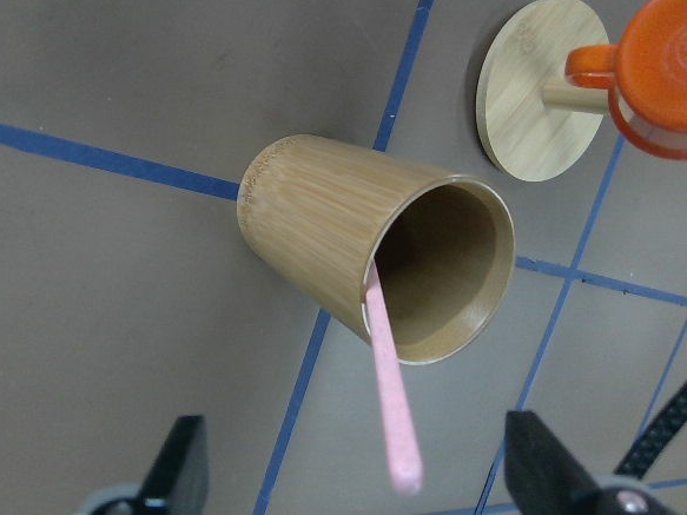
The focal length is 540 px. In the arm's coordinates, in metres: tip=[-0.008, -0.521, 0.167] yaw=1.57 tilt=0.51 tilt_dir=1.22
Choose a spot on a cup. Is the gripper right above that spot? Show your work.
Cup: pixel (324, 205)
Spot straight below the gripper: (192, 269)
Gap right in the image ≈ 0.036 m
Gap up in the image ≈ 0.048 m
Image right, in the arm's axes = (cos(yaw), sin(yaw)) = (cos(1.57), sin(1.57)) = (0.001, 1.000)
Image up, in the arm's axes = (-sin(yaw), cos(yaw)) = (-1.000, 0.001)
Move = gap right * image right + gap up * image up = 0.036 * (0.001, 1.000) + 0.048 * (-1.000, 0.001) = (-0.048, 0.036) m
Target = tip + move = (-0.008, -0.521) + (-0.048, 0.036) = (-0.056, -0.485) m
Length of the move = sqrt((-0.048)^2 + 0.036^2) = 0.060 m
Lined up (within 0.02 m)? 0.060 >= 0.02, so no
